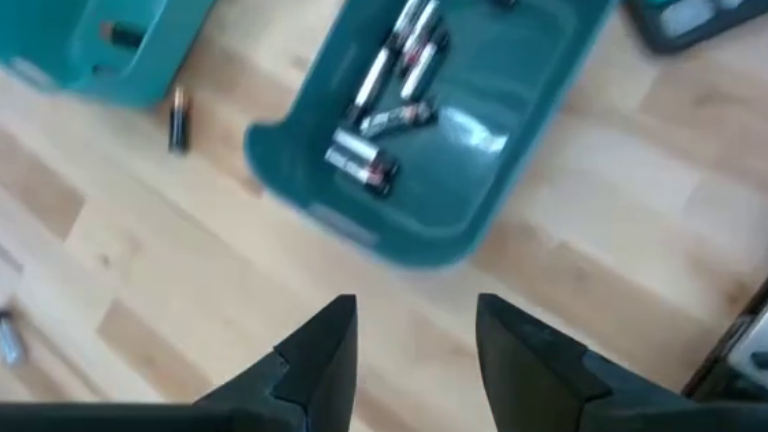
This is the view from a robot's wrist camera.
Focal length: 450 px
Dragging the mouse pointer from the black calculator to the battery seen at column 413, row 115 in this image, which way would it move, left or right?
left
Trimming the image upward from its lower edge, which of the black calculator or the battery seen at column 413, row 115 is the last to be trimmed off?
the black calculator
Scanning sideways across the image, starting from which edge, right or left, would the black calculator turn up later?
left
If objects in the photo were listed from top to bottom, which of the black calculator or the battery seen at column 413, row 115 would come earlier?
the black calculator
